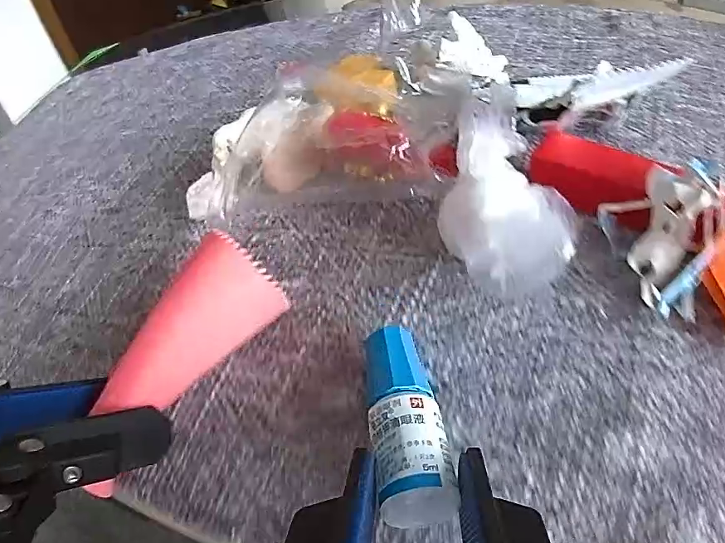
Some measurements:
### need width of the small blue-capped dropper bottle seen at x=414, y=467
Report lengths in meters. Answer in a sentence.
To grasp the small blue-capped dropper bottle seen at x=414, y=467, the gripper must open about 0.018 meters.

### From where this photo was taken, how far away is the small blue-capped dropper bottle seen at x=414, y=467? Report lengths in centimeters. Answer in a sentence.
The small blue-capped dropper bottle seen at x=414, y=467 has a depth from the camera of 11.3 centimeters.

